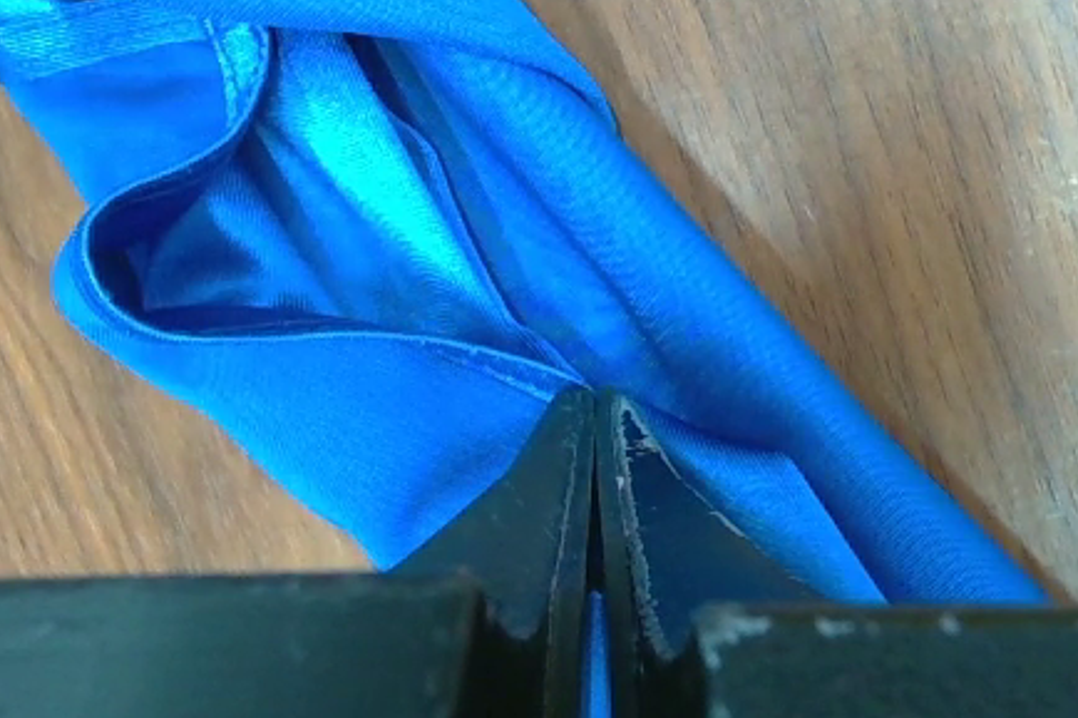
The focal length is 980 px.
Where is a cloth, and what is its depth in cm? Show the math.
Pixel: (373, 224)
Edge pixels: (214, 417), (597, 89)
Size in the image = sqrt((597 - 214)**2 + (417 - 89)**2) = 504 px
Real size ~ 7.6 cm
Depth = focal length * real size / size in the image = 980 * 7.6 / 504 = 14.8 cm
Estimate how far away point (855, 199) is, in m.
0.14
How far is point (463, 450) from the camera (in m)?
0.15
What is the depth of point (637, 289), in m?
0.14
